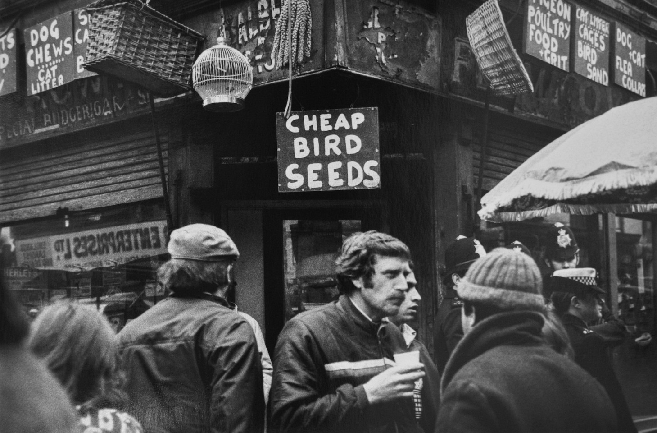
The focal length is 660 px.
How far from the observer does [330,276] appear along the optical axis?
5.90 metres

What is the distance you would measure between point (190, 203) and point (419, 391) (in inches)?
118

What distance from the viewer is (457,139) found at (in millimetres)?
5809

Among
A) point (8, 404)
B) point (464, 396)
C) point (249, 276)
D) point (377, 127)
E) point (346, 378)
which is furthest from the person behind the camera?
point (249, 276)

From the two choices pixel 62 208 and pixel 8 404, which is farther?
pixel 62 208

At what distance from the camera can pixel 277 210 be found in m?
6.26

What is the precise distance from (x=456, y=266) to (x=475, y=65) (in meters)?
1.92

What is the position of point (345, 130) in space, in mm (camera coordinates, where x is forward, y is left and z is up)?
(5172, -130, 671)

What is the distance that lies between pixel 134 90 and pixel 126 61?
123 cm

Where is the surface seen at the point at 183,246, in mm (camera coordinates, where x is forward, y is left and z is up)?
(4012, 876, -178)

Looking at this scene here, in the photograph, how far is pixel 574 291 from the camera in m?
4.71

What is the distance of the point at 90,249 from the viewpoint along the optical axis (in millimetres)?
6398

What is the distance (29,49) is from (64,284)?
248 cm

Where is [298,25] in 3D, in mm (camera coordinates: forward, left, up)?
(5258, 235, 1506)

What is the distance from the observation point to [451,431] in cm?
349

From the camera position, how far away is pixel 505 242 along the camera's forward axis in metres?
5.53

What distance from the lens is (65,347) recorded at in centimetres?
329

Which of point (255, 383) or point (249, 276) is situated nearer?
point (255, 383)

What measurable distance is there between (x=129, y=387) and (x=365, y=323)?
1.46 m

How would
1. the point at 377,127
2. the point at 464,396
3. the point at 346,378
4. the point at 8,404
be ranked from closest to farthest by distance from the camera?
1. the point at 8,404
2. the point at 464,396
3. the point at 346,378
4. the point at 377,127

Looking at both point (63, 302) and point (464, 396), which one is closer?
point (464, 396)

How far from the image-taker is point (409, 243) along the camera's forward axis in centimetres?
544

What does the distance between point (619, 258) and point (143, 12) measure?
455 cm
